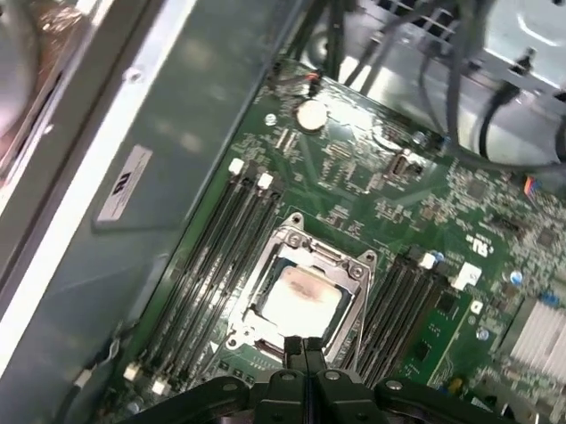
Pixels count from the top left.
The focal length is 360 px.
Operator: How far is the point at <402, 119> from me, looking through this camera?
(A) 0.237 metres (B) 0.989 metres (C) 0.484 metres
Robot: A
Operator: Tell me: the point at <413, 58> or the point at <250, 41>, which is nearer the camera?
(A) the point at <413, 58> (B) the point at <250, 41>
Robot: B
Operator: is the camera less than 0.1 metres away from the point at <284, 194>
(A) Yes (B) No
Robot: B
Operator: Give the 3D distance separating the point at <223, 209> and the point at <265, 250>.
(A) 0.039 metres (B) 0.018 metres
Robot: A
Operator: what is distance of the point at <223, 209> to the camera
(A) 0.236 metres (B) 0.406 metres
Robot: A
